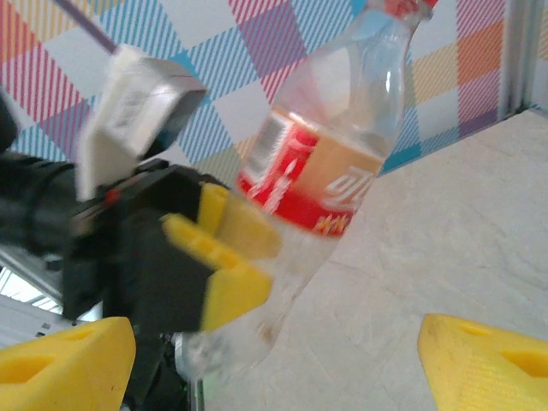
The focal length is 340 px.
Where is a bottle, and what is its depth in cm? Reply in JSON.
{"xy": [328, 134], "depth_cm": 14.6}
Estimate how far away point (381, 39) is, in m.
0.147
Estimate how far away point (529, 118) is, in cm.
61.1
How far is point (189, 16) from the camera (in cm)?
48.0
